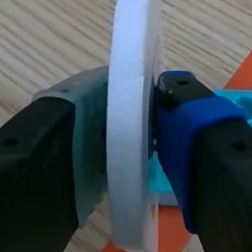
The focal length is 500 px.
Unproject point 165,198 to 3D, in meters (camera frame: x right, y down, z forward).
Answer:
(0.012, 0.021, 0.151)

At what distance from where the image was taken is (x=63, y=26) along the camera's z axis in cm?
18.5

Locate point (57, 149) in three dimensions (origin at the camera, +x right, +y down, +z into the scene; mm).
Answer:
(-12, 4, 93)

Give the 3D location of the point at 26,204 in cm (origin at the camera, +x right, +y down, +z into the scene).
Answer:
(-1.6, 1.3, 8.6)

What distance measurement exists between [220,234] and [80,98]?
3.9cm

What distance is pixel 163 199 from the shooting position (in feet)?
0.495

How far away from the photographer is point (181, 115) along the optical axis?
0.099m

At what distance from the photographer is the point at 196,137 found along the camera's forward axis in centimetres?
9.5

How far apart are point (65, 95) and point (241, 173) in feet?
0.134

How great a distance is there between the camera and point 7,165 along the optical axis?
3.21 inches

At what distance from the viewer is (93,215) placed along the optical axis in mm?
161

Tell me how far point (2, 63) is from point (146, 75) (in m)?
0.100

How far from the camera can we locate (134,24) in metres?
0.096

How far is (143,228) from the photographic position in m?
0.106

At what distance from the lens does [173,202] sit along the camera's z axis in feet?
0.502

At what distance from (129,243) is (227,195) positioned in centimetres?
3.3
